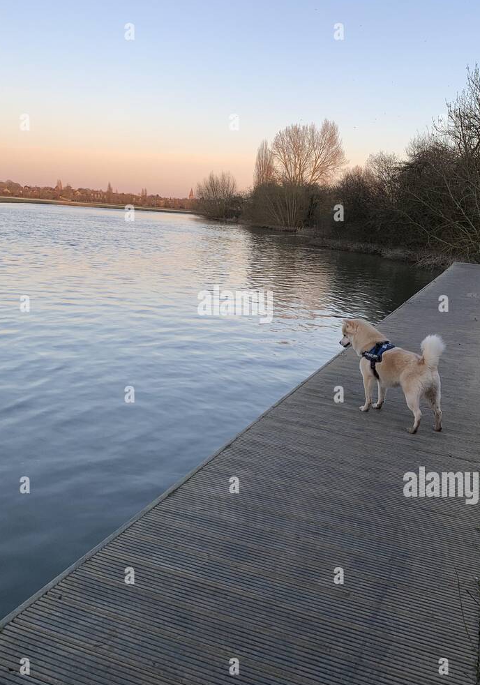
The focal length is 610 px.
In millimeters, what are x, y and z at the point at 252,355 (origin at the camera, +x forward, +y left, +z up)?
(12708, -253, -266)

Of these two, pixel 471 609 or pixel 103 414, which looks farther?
pixel 103 414

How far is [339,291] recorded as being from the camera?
23934mm

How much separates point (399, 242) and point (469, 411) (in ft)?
108

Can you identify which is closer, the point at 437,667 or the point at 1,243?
the point at 437,667

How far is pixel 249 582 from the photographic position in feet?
12.8

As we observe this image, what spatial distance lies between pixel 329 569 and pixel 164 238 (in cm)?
4243

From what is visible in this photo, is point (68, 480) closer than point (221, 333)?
Yes

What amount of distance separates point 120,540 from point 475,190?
3156 cm

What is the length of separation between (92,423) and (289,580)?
192 inches

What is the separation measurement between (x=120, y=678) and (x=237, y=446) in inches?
131

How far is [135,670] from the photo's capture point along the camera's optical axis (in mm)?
3082

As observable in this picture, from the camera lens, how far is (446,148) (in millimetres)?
35268

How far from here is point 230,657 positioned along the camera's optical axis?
3.23m

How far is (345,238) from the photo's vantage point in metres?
45.3

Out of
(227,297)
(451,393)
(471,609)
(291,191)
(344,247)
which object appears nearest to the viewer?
(471,609)

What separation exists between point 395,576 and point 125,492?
3.36m

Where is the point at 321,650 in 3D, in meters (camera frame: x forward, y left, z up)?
(3.34, -0.44, -1.68)

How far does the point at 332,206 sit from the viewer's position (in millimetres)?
48144

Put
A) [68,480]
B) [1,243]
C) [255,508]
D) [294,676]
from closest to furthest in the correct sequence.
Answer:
[294,676] → [255,508] → [68,480] → [1,243]

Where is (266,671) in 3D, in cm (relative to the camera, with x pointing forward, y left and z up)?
(315, -13, -169)

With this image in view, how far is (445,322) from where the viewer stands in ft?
43.5

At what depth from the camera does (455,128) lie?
1349 inches
